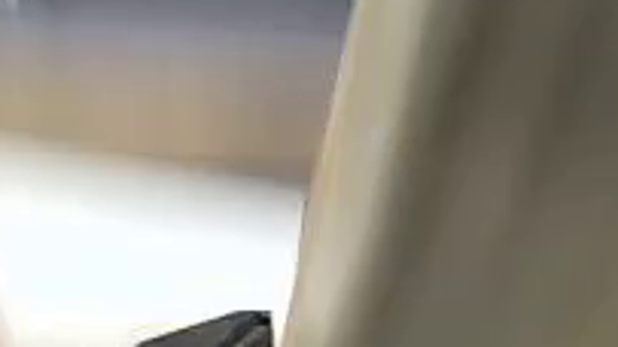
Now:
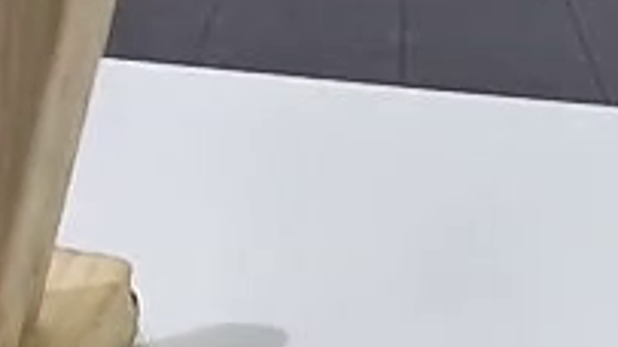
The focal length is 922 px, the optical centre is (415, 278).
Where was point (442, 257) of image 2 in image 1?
out of view
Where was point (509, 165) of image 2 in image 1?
out of view
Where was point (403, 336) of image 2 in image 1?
out of view
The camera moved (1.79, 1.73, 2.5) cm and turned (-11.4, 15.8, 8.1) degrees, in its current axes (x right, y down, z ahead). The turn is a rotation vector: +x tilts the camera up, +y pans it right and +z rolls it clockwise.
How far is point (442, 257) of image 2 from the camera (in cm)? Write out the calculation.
Same point in image 1: out of view, so can't triangulate
Depth by eye ≈ 30.8 cm
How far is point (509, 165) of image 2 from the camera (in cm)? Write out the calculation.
Same point in image 1: out of view, so can't triangulate
Depth by eye ≈ 36.0 cm
